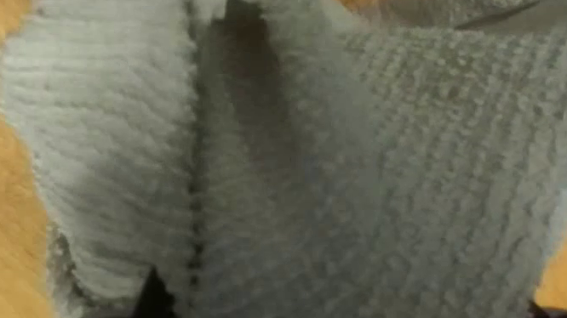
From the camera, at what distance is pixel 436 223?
0.14m

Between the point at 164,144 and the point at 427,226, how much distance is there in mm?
63

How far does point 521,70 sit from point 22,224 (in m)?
0.24

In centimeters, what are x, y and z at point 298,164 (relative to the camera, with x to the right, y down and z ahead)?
(0.3, 0.1, 15.3)

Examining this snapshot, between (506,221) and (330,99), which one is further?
(330,99)

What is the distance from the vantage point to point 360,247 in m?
0.14

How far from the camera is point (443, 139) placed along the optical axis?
0.496ft

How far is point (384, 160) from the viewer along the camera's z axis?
150mm

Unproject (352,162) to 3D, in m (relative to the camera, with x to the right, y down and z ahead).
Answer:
(0.016, 0.001, 0.149)

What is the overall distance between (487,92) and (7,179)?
0.23 metres

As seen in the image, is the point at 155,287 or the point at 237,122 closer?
the point at 155,287

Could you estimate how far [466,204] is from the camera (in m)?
0.14

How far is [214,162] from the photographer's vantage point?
0.517 feet

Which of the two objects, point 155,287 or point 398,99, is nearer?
point 155,287

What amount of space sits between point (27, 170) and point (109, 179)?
0.560ft

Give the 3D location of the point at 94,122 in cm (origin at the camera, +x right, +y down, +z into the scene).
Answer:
(-4.6, -0.9, 14.8)

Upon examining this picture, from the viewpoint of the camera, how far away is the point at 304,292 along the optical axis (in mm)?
134

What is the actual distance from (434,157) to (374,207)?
19mm

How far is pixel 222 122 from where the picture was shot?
0.538ft

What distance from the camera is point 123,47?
0.493ft

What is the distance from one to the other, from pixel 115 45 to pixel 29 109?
2.6 cm
